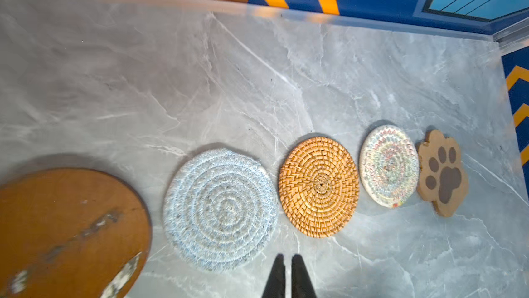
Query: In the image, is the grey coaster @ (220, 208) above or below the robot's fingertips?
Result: Above
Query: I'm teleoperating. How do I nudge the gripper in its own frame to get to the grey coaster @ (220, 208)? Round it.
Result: Left: 6 cm, down: 5 cm, forward: 9 cm
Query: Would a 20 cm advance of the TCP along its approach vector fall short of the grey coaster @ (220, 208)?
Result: Nope
